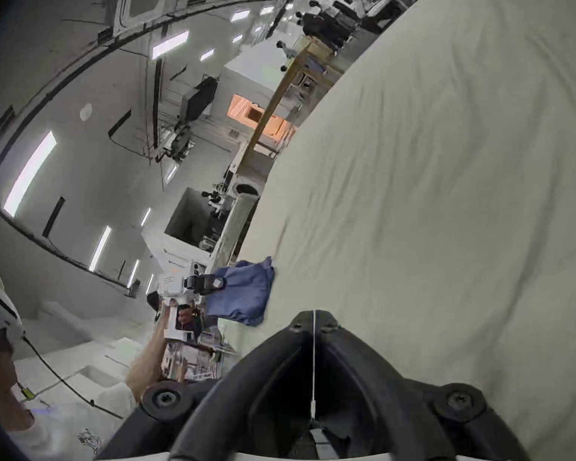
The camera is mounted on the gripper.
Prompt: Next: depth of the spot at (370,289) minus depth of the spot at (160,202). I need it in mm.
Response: Roughly -6444 millimetres.

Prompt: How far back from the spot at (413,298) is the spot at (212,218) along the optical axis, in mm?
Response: Roughly 7065 millimetres.

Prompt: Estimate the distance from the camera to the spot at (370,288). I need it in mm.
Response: Roughly 204 millimetres.

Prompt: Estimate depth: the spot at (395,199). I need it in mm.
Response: Roughly 218 millimetres.

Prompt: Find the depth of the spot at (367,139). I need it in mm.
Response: Roughly 335 millimetres.

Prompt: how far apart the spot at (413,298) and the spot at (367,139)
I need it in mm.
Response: Roughly 288 millimetres.

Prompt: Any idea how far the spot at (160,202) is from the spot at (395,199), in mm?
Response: Roughly 7983 millimetres.

